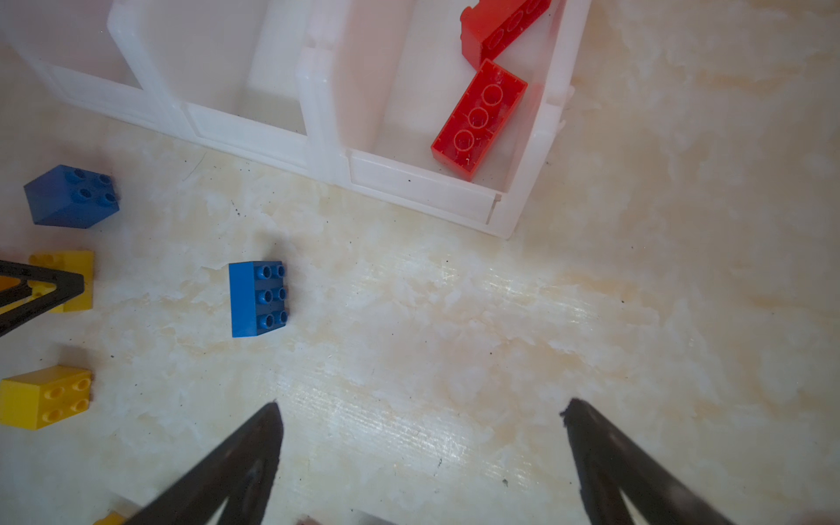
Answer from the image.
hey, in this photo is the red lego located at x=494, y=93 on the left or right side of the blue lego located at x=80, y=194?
Right
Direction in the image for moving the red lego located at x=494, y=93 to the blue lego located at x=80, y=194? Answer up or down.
Down
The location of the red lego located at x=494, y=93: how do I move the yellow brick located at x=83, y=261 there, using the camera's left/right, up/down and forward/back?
Right 341mm, then up 104mm, then back 62mm
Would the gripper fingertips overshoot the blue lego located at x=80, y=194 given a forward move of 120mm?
No
